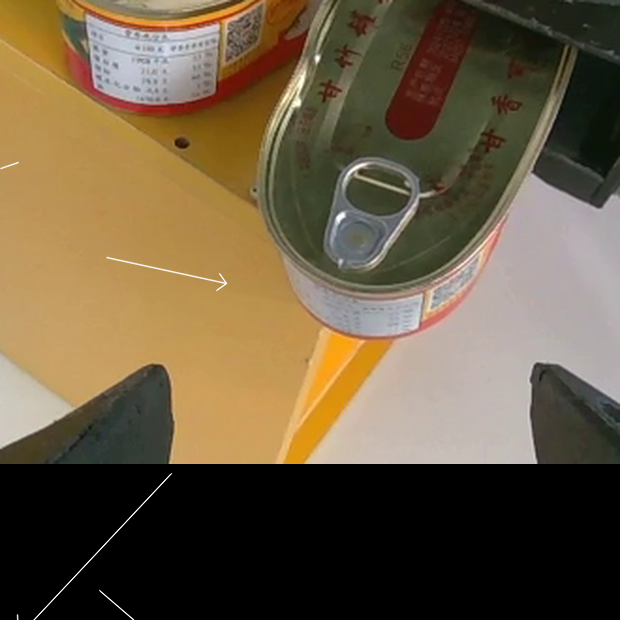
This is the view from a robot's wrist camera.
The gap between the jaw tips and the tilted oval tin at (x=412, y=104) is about 0.088 m.
